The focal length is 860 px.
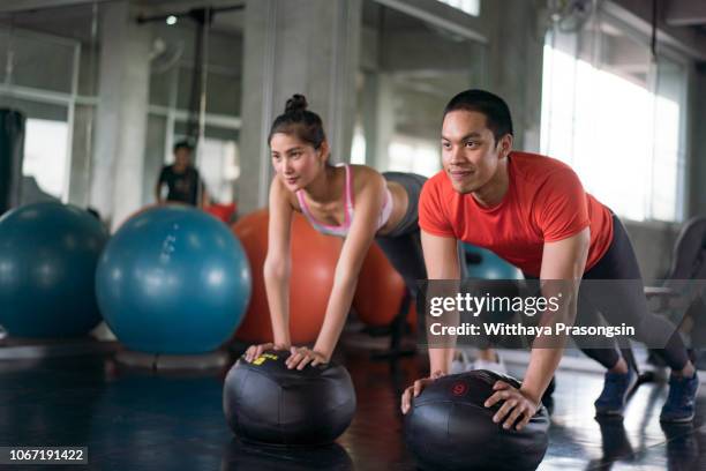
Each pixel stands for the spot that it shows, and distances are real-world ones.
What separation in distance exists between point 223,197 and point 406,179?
3.38m

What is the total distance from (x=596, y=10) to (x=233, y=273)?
2680 millimetres

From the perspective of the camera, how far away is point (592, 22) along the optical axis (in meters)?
5.17

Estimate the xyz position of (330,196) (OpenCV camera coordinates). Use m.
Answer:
(-0.08, -0.14, 3.15)

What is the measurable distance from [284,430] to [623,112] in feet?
10.4

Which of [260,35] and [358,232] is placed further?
[260,35]

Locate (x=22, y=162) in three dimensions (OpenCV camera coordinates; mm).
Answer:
(-2384, -528, 6223)

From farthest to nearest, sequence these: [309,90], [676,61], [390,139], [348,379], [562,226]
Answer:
[390,139] → [309,90] → [676,61] → [348,379] → [562,226]

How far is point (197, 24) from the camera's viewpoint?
6.98 m

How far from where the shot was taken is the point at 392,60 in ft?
23.5

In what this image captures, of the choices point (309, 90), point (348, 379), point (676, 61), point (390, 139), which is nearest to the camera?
point (348, 379)

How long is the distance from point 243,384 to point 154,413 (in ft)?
2.20

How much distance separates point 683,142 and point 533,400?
3.00 meters

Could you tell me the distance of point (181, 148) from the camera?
7164mm

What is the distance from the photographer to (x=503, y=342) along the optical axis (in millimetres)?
5027

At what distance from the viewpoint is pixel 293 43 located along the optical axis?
241 inches

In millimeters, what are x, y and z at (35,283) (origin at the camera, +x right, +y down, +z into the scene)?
(-1728, 260, 4691)

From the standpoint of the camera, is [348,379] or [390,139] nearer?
[348,379]

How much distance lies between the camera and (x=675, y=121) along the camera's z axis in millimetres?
4797

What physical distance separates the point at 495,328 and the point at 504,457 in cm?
256

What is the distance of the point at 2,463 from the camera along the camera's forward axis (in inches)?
91.1

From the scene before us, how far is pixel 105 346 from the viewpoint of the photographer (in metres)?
5.14

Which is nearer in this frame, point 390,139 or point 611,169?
point 611,169
